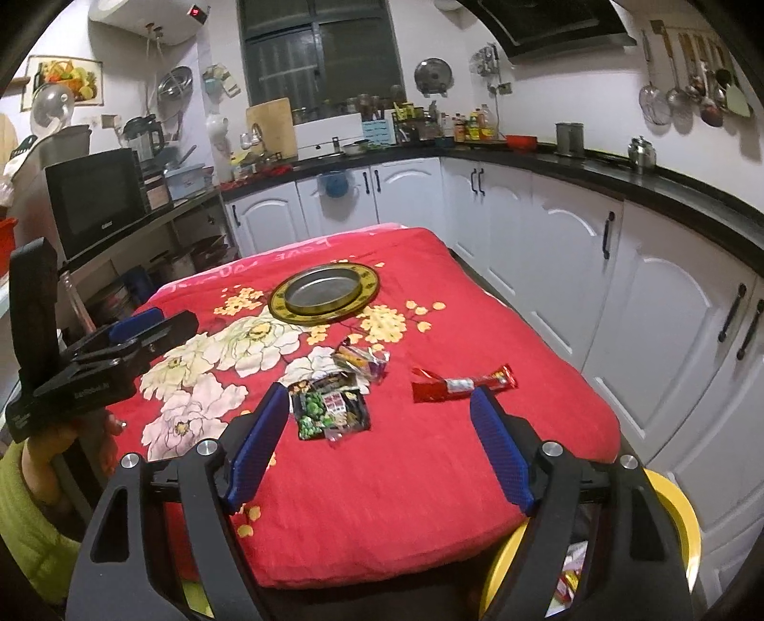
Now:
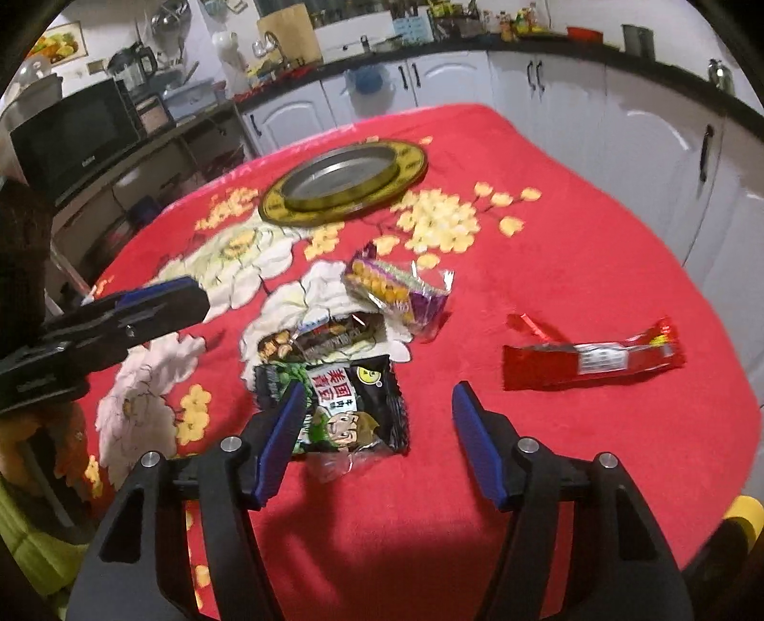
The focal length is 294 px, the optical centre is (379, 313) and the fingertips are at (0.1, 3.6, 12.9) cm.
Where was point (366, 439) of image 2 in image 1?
[351, 423]
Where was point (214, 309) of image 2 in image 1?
[249, 370]
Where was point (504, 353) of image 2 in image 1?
[412, 386]
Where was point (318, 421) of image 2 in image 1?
[327, 417]
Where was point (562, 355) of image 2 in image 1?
[438, 384]
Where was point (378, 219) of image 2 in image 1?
[350, 323]
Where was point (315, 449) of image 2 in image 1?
[327, 428]
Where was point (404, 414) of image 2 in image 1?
[368, 414]
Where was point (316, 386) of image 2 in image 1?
[326, 402]
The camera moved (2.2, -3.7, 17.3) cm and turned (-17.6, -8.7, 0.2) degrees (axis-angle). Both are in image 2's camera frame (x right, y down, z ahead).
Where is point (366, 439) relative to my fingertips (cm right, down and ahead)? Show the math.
Match in image 1: (351, 423)
Lens distortion: small
With the camera's turn undone = (351, 423) rotated by (17.6, 8.7, -0.2) degrees = (397, 328)
Parallax in y = 328 - 439 = -111 px
Pixels from centre = 328 - 313 = 15 px
Depth = (focal length * move down - pixels from centre * move ahead) / parallax = (294 * (-3.7) - 15 * 17.3) / (-111) = (-1087.8 - 259.5) / (-111) = -1347.3 / (-111) = 12.1 cm
Right of the camera ~ -0.6 cm
Down from the camera ~ 5.6 cm
Offset = (right, down, depth) - fingertips = (-0.6, 5.6, 12.1) - (0.1, 3.6, 12.9) = (-0.7, 2.0, -0.8) cm
Between the fingers? maybe
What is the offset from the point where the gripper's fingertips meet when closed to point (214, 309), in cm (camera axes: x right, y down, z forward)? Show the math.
Match in image 1: (249, 370)
Lens distortion: large, but it has little effect on this depth
With the camera's turn undone = (249, 370) rotated by (17.6, 8.7, -0.2) degrees = (301, 278)
Parallax in x = 301 - 214 = 87 px
Pixels from centre = 301 - 379 = -78 px
Depth = (focal length * move right - pixels from centre * move ahead) / parallax = (294 * 2.2 - (-78) * 17.3) / 87 = (646.8 - (-1349.4)) / 87 = 1996.2 / 87 = 22.9 cm
Right of the camera ~ -14.5 cm
Down from the camera ~ -0.3 cm
Offset = (right, down, depth) - fingertips = (-14.5, -0.3, 22.9) - (0.1, 3.6, 12.9) = (-14.6, -3.9, 10.0) cm
Between the fingers? no
